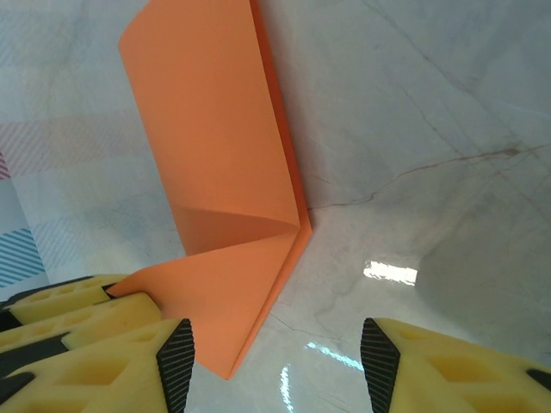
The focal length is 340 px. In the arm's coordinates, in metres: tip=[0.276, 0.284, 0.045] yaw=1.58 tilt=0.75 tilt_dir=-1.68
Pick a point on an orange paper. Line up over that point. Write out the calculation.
Orange paper: pixel (198, 58)
Spot straight below the gripper: (345, 281)
Error right in the picture ≈ -0.067 m
Error up in the picture ≈ 0.073 m
Picture right, in the arm's axes = (cos(yaw), sin(yaw)) = (cos(1.58), sin(1.58)) = (-0.009, 1.000)
Picture up, in the arm's axes = (-sin(yaw), cos(yaw)) = (-1.000, -0.009)
Move = error right * picture right + error up * picture up = -0.067 * (-0.009, 1.000) + 0.073 * (-1.000, -0.009) = (-0.072, -0.068) m
Target = tip + move = (0.276, 0.284) + (-0.072, -0.068) = (0.204, 0.216) m
Distance to move = sqrt((-0.072)^2 + (-0.068)^2) = 0.099 m
Lined up to begin with (within 0.02 m)? 0.099 >= 0.02, so no
